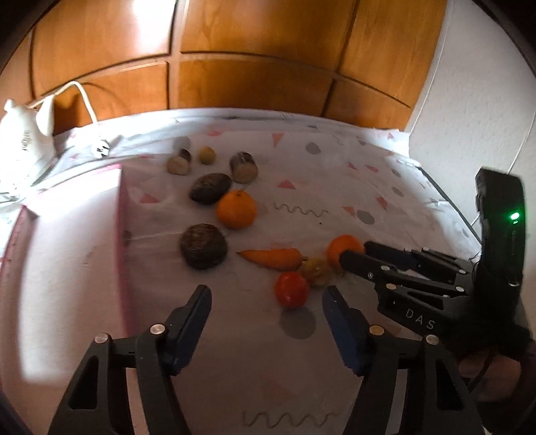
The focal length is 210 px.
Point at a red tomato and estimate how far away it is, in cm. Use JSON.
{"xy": [291, 286], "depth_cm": 15.6}
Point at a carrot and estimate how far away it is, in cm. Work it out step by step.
Position in the image: (287, 259)
Edges: (250, 261), (304, 259)
Apparent size = sqrt((304 - 250)^2 + (261 - 259)^2) = 54 px
True size: about 5.0 cm
Distance = focal length * true size / apparent size = 210 * 5.0 / 54 = 19.4 cm
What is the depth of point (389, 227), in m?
0.265
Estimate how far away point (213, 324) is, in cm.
14.2
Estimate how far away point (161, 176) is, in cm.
24.4
